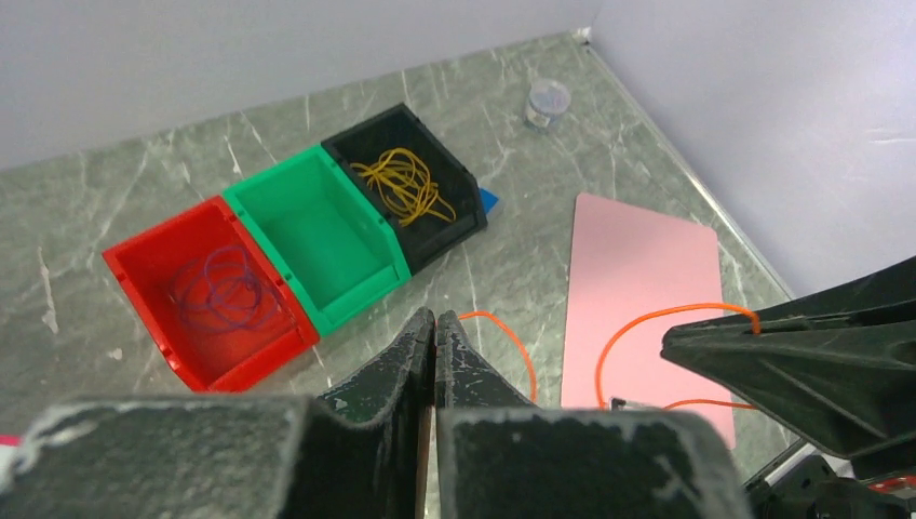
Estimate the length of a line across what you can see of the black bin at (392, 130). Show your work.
True span ≈ 18.3 cm
Edge pixels: (368, 119), (456, 244)
Apparent span = √((456 − 368)² + (244 − 119)²) = 153 px
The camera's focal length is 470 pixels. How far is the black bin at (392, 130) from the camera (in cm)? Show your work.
Distance = focal length × true span ÷ apparent span = 470 × 18.3 ÷ 153 = 56.2 cm
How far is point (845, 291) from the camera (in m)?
0.173
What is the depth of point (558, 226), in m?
0.638
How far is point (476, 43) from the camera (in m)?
0.747
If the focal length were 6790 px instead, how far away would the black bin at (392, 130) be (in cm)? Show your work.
Distance = focal length × true span ÷ apparent span = 6790 × 18.3 ÷ 153 = 812.1 cm
